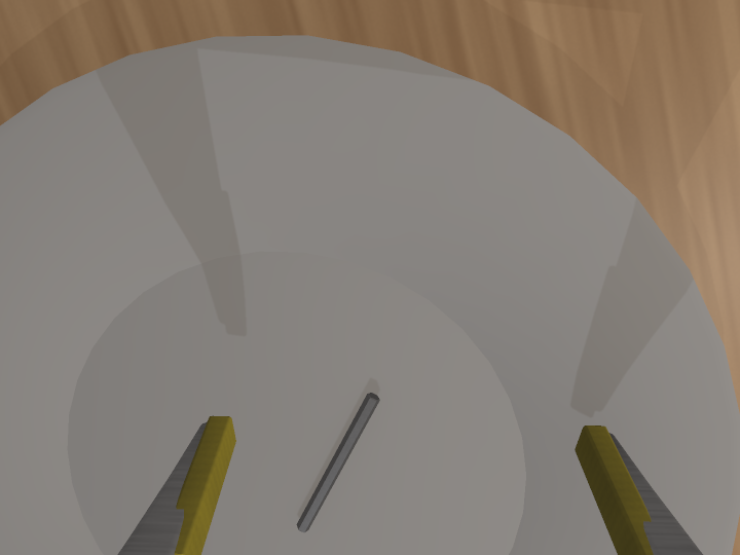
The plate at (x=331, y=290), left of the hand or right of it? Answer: Left
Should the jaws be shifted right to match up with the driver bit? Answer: Nope
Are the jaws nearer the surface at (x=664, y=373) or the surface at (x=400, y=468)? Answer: The surface at (x=400, y=468)
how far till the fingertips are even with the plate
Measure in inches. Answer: About 1.1 inches
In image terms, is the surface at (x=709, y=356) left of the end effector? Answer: Nope
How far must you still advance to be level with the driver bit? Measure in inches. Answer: About 0.3 inches
